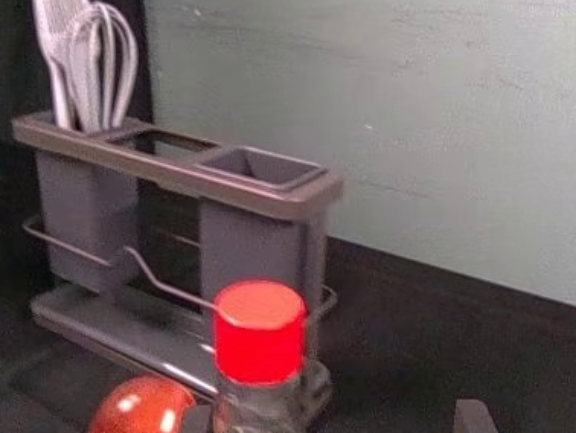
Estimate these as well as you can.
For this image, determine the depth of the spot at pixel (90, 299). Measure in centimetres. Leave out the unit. 48.6
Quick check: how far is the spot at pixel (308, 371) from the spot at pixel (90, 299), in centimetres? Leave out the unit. 20.5
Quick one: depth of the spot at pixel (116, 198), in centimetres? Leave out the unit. 42.4
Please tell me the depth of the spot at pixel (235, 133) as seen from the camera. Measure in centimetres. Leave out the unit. 102.9
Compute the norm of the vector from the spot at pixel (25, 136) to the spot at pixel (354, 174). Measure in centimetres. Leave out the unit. 60.4
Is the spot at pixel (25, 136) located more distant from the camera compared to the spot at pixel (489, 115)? no
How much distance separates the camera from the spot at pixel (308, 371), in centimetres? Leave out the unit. 37.9
